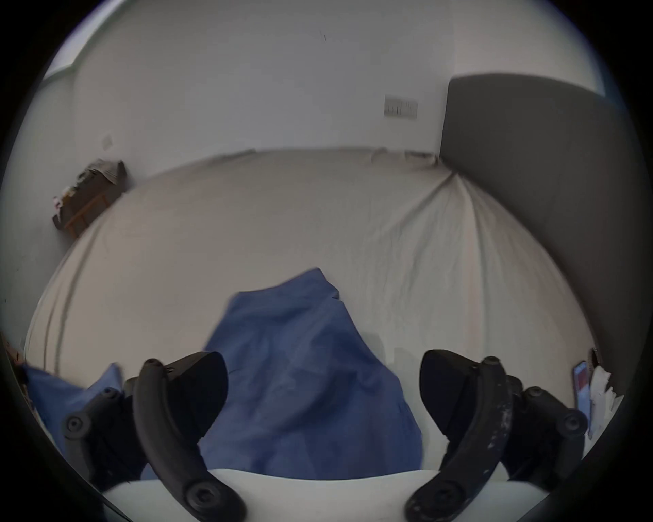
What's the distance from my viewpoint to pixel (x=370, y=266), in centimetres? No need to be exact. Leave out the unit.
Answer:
27
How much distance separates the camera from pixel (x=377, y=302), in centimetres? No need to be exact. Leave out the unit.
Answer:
23
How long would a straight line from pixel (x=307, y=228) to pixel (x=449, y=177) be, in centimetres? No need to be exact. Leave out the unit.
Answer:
65
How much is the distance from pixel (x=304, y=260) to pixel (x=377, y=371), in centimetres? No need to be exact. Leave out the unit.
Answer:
18
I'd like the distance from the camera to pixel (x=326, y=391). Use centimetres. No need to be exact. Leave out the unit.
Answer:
15
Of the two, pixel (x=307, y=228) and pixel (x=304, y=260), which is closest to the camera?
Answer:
pixel (x=304, y=260)
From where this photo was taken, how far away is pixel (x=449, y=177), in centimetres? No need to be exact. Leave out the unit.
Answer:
62
